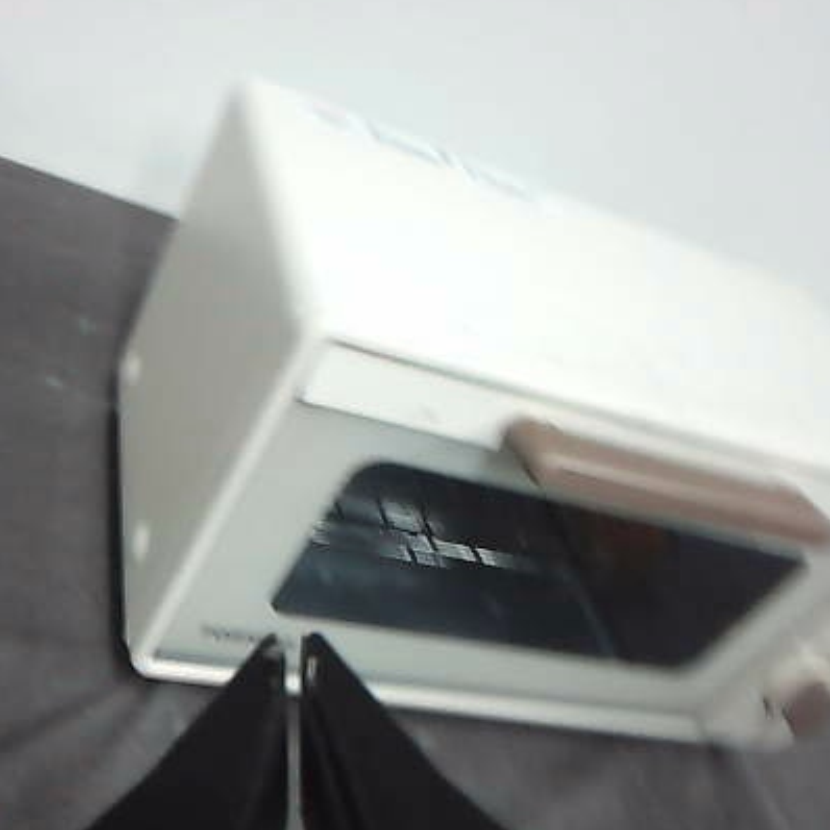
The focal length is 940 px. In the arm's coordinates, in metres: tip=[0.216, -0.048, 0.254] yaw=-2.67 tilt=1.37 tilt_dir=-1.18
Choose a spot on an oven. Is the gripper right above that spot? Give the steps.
Oven: at (509, 478)
Where the gripper would land: below the image
Gap right in the image ≈ 0.109 m
Gap up in the image ≈ 0.178 m
Image right, in the arm's axes = (cos(yaw), sin(yaw)) = (cos(-2.67), sin(-2.67)) = (-0.891, -0.454)
Image up, in the arm's axes = (-sin(yaw), cos(yaw)) = (0.454, -0.891)
Move = gap right · image right + gap up · image up = 0.109 · (-0.891, -0.454) + 0.178 · (0.454, -0.891) = (-0.016, -0.208) m
Goal = tip + move = (0.216, -0.048) + (-0.016, -0.208) = (0.200, -0.256) m
Length of the move = √((-0.016)² + (-0.208)²) = 0.209 m
Lined up (within 0.02 m)? 0.209 ≥ 0.02, so no
